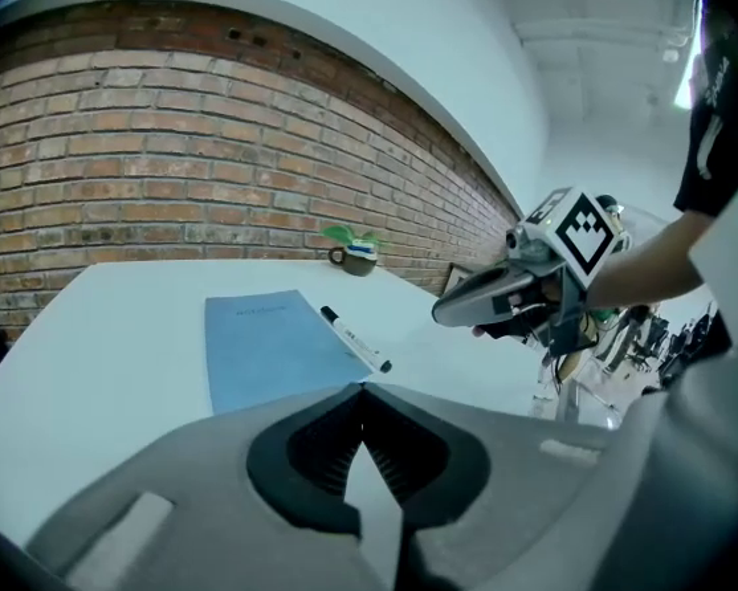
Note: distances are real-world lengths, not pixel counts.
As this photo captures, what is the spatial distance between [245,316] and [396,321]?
242mm

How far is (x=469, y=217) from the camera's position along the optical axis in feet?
4.303

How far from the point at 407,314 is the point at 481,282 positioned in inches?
7.83

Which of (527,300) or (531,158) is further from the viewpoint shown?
(531,158)

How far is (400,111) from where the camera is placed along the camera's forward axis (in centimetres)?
63.5

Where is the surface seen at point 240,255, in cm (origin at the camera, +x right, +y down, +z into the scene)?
(-39.3, -12.1, 54.0)

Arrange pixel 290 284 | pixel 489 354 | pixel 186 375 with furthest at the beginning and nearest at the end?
pixel 290 284 → pixel 489 354 → pixel 186 375

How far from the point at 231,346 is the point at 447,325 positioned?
23.3 cm

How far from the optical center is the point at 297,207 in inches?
23.18

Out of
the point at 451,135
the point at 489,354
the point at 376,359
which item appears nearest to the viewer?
the point at 376,359

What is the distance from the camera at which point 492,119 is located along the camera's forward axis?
2.677 ft

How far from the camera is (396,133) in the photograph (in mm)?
676

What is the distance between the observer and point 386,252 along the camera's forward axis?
928 mm

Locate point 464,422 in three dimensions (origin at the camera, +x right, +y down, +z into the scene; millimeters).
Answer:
(37, 49, 66)

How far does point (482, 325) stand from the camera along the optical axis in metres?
0.222

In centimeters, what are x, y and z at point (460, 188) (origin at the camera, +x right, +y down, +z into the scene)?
(57.9, -66.4, 110.2)

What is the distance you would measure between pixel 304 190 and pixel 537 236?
62.7cm

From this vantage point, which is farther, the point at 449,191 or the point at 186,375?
the point at 449,191

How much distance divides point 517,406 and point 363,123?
0.873 metres

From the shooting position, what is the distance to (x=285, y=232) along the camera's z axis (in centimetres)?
60.1

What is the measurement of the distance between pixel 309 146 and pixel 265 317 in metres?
0.564

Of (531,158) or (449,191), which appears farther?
(531,158)

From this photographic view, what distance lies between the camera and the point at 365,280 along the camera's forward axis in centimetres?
52.5
